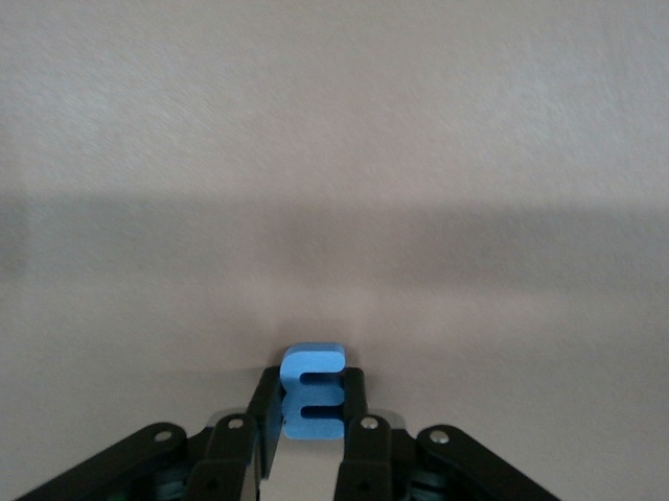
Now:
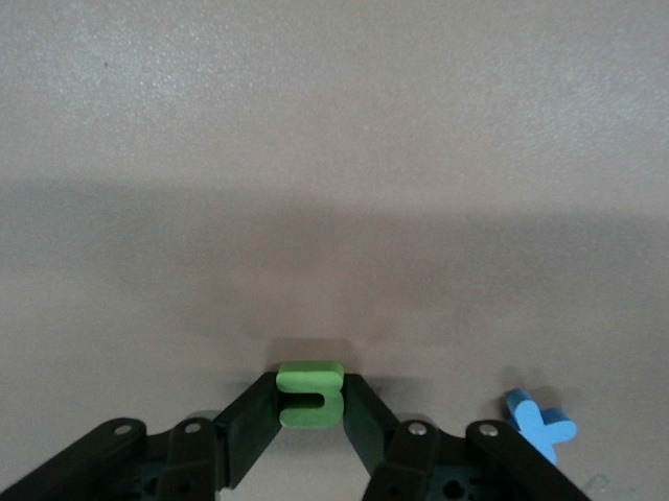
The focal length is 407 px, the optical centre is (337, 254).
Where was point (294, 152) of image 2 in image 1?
[144, 353]
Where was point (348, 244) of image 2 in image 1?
[198, 422]
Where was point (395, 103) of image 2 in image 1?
[223, 313]
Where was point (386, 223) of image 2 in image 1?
[228, 405]
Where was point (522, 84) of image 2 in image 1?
[325, 295]
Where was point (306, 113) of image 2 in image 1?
[151, 322]
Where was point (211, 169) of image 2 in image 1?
[77, 367]
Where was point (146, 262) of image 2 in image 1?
[28, 442]
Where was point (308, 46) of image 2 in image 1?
[147, 272]
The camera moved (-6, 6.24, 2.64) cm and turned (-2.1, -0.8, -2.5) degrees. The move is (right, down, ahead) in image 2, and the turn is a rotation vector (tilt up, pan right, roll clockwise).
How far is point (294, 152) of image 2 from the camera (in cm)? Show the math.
Match in image 1: (144, 353)
Lens distortion: small
Without the rotation = (144, 353) rotated by (2.1, 0.8, 2.5) degrees = (149, 329)
Parallax in y = 329 - 152 = 177 px
Pixels from centre = 329 - 254 = 75 px
Depth = (focal length * move down - pixels from centre * move ahead) / parallax = (407 * 6.24 - 75 * 2.64) / 177 = (2539.68 - 198) / 177 = 2341.68 / 177 = 13.2 cm
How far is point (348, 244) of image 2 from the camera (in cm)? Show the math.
Match in image 1: (198, 422)
Lens distortion: small
Without the rotation = (198, 422) rotated by (2.1, 0.8, 2.5) degrees = (199, 398)
Parallax in y = 398 - 244 = 154 px
Pixels from centre = 398 - 254 = 144 px
Depth = (focal length * move down - pixels from centre * move ahead) / parallax = (407 * 6.24 - 144 * 2.64) / 154 = (2539.68 - 380.16) / 154 = 2159.52 / 154 = 14.0 cm
